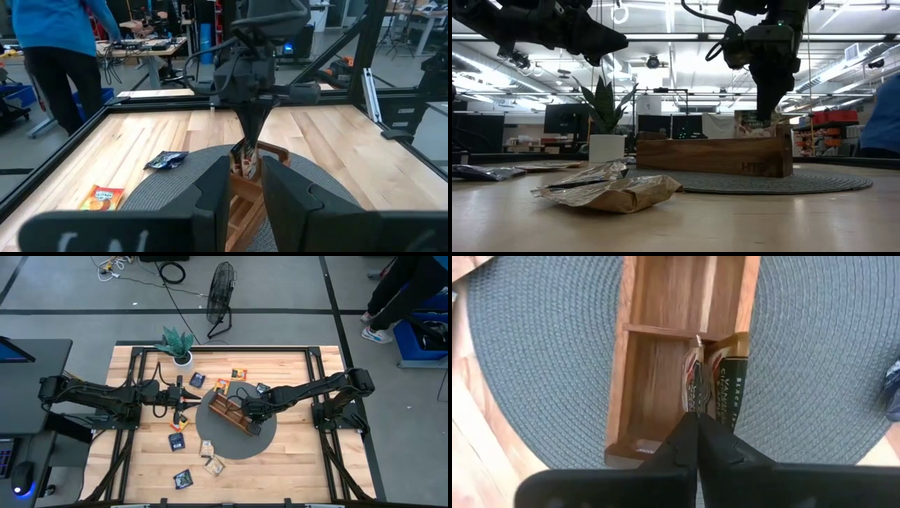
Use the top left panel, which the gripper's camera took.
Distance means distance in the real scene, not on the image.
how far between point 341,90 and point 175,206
about 0.751 m
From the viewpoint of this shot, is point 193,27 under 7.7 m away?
yep
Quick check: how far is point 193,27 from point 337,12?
about 2.440 m
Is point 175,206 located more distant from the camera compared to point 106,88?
nope
